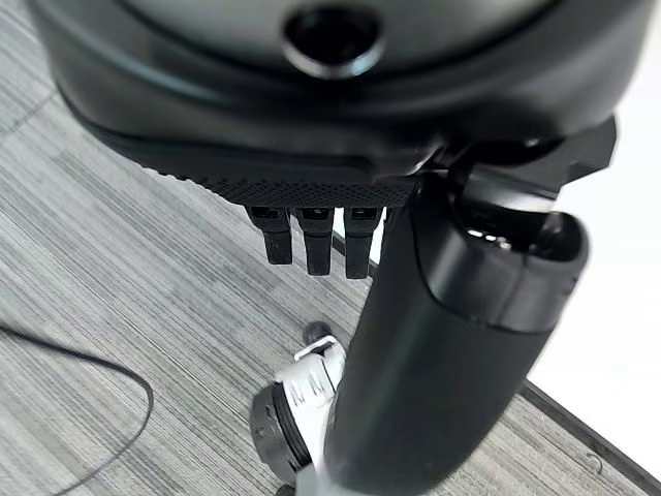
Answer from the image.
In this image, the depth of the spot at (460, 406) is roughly 0.067 m.
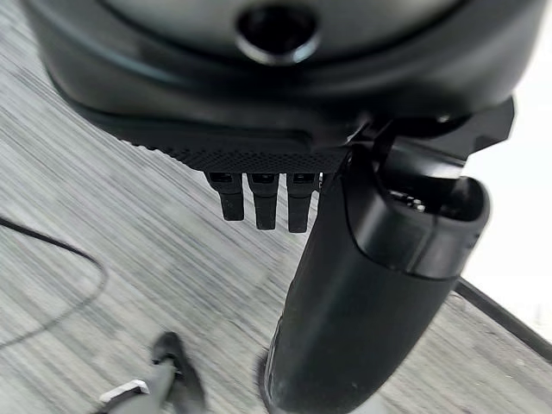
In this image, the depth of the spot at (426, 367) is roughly 0.564 m.
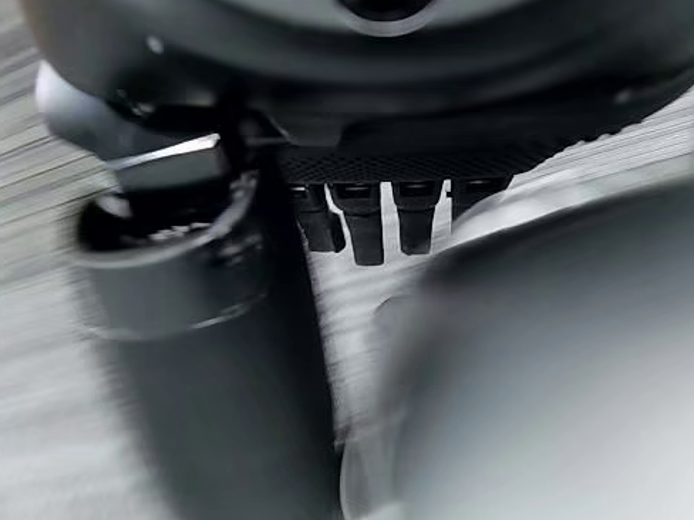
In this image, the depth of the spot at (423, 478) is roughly 0.091 m.
